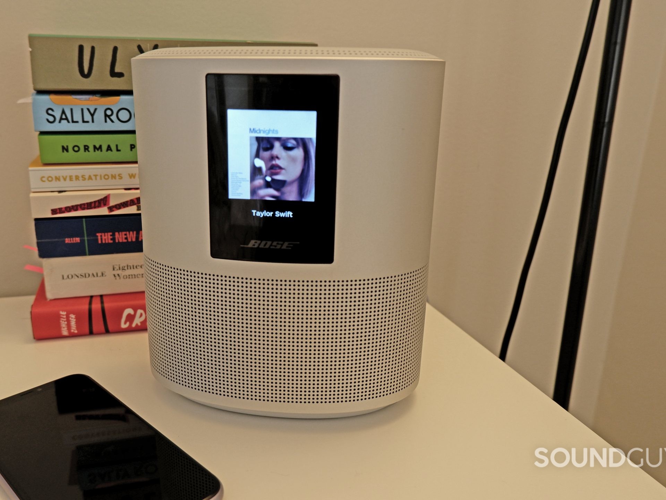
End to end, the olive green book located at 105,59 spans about 8 inches.
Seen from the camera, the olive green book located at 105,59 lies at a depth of 19 inches.
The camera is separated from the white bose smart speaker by 15 inches.
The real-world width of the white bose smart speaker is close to 6 inches.
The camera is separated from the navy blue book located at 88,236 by 19 inches.
